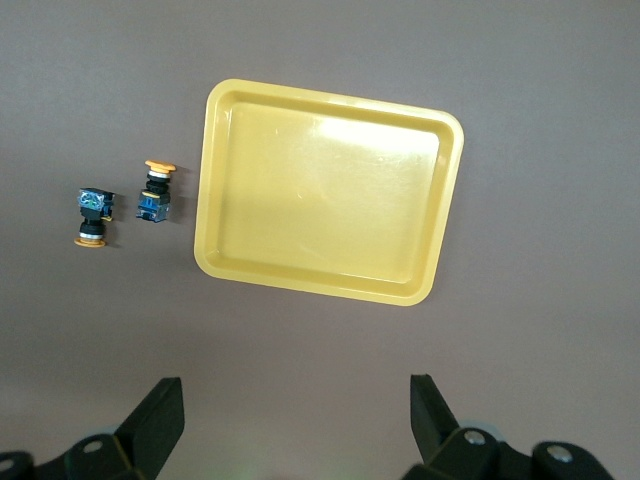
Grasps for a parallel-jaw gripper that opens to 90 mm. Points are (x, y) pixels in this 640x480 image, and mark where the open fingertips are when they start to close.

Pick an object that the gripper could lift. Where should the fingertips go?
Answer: [[143, 185], [177, 196]]

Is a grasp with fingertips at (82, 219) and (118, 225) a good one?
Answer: Yes

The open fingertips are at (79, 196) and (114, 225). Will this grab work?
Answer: Yes

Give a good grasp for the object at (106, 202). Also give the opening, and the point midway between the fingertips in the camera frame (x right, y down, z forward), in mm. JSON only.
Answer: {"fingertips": [[75, 213], [119, 232]], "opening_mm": 68, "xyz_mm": [-320, -27, 548]}

